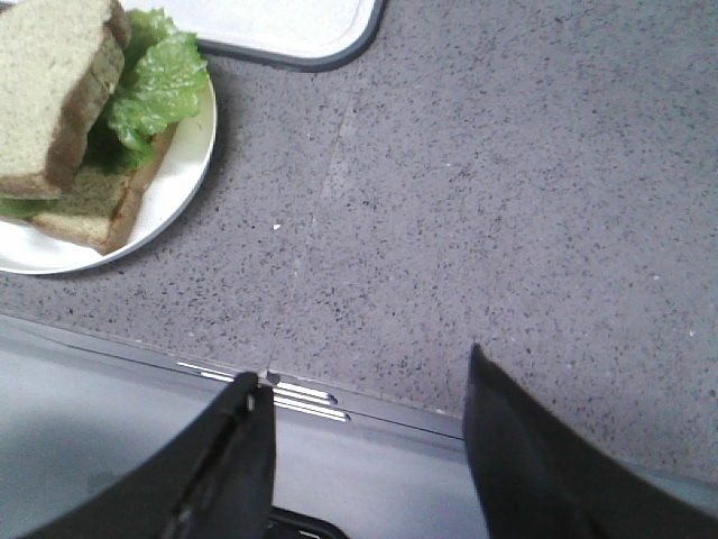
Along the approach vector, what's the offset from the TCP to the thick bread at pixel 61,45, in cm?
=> Looks like 22.9 centimeters.
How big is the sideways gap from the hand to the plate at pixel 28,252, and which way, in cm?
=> Best guess: 19.7 centimeters left.
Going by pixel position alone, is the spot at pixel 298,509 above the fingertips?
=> No.
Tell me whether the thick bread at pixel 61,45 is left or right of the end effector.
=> Hmm, left.
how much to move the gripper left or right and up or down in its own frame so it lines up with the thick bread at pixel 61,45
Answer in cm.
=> Go 16.7 centimeters left and 7.2 centimeters up.
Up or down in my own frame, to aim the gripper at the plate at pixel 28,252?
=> Move the gripper down.
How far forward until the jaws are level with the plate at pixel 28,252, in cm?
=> Something like 21.0 centimeters.
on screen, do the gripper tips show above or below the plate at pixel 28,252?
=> In the image, the gripper tips are below the plate at pixel 28,252.
